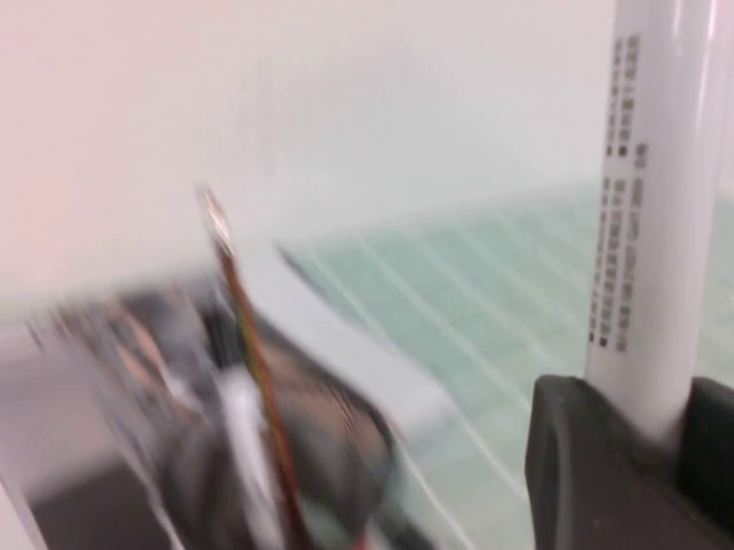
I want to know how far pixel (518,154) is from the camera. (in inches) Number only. 26.2
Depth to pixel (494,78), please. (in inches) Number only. 23.6
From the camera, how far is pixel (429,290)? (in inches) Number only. 23.7
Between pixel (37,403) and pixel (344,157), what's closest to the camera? pixel (37,403)
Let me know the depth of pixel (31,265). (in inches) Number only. 18.5
